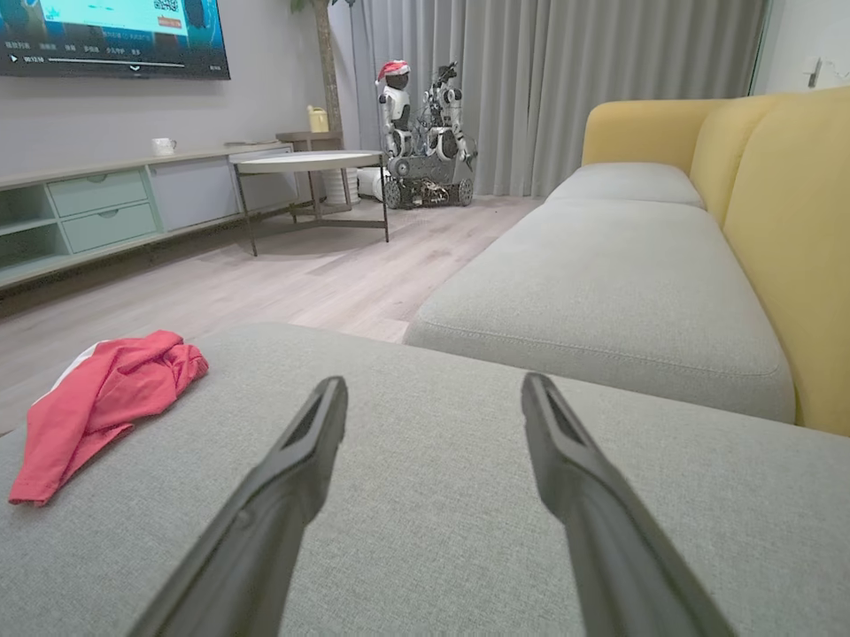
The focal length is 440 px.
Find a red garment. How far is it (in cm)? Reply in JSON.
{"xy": [130, 374], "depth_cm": 43.3}
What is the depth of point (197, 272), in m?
2.098
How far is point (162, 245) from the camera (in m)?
2.576
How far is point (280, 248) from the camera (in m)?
2.424
